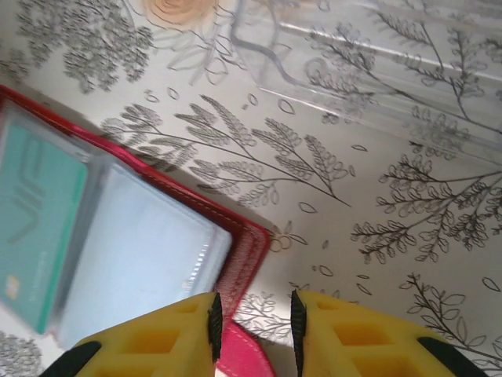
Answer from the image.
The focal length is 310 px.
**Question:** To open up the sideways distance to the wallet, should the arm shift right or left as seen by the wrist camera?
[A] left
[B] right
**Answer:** B

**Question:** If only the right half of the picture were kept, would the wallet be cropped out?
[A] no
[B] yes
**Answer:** B

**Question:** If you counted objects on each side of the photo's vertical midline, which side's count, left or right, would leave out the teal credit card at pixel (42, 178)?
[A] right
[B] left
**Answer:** A

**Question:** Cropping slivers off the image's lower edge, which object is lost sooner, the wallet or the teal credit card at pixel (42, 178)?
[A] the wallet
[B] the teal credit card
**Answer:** A

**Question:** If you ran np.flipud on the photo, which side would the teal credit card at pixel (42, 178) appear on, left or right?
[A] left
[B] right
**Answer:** A

